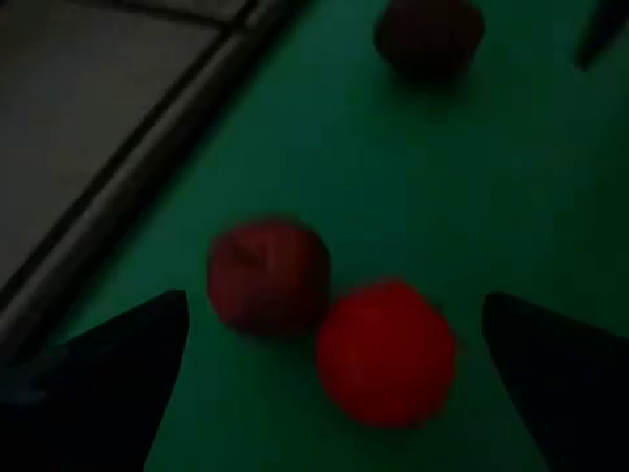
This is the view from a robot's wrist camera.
Q: In this gripper-camera shot, is the round red fruit seen at (x=387, y=353) positioned more than 4cm from the fingertips, measured point to point?
A: Yep.
Q: Measured against the maroon apple, does the round red fruit seen at (x=387, y=353) sit left or right in the frame?
A: Right.
Q: Using the maroon apple as the anchor, which vertical direction in the image is the round red fruit seen at (x=387, y=353)? Answer up or down.
A: Down.
Q: Does pushing the gripper 6.5cm ahead make its fingertips overshoot the maroon apple?
A: Nope.
